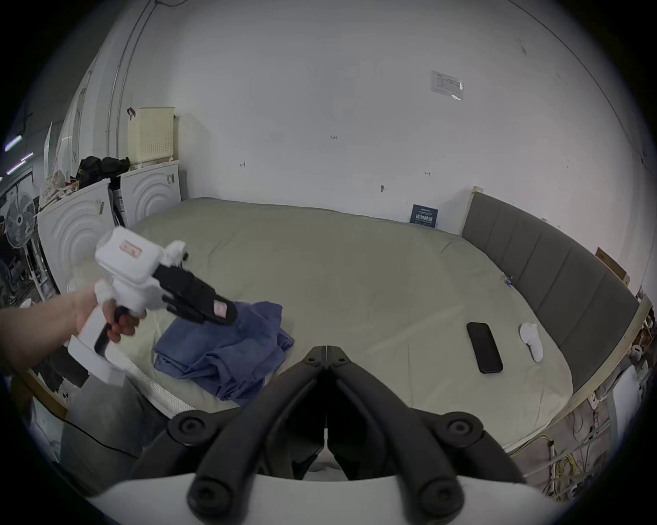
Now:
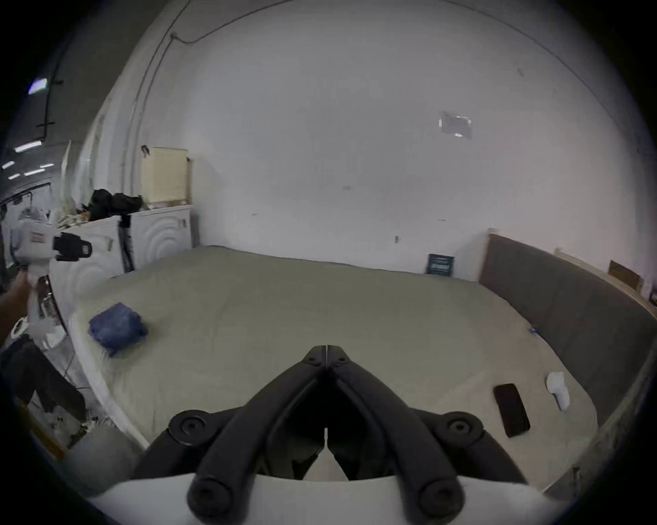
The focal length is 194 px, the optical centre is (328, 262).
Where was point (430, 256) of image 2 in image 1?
[415, 207]
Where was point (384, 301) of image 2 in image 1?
[365, 241]
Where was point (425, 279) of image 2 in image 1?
[408, 227]
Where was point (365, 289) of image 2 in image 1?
[348, 231]
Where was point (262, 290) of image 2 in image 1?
[251, 231]
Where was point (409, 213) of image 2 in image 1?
[395, 164]
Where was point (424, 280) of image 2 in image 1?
[406, 228]
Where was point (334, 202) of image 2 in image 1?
[321, 151]
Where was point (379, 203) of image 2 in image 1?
[366, 153]
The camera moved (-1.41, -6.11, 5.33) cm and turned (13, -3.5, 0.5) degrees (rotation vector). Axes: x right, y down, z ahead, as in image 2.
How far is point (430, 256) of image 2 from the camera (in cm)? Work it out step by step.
In image 1: (415, 207)
Lens distortion: too large to triangulate
Estimated depth ≈ 111.5 cm
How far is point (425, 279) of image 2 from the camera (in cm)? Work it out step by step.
In image 1: (408, 227)
Lens distortion: too large to triangulate
Estimated depth ≈ 99.7 cm
